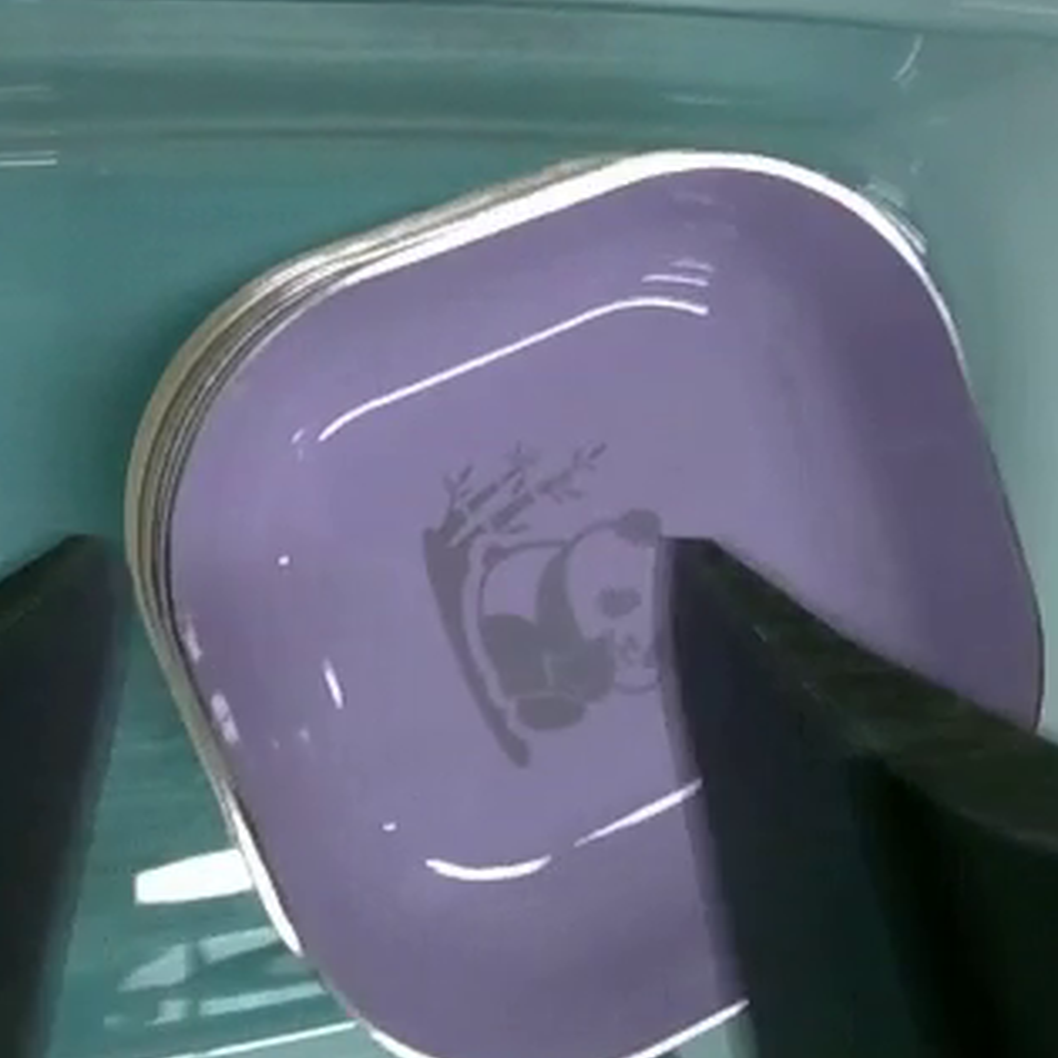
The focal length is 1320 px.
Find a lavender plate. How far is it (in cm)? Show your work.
Location: (445, 465)
Edge pixels: (214, 774), (992, 457)
Apparent size = √((992 - 214)² + (774 - 457)²) = 840 px
Physical size ≈ 14.8 cm
Distance = focal length × physical size / apparent size = 1320 × 14.8 / 840 = 23.3 cm
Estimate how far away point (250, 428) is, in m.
0.22
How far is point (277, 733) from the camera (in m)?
0.23
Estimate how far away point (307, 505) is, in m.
0.24
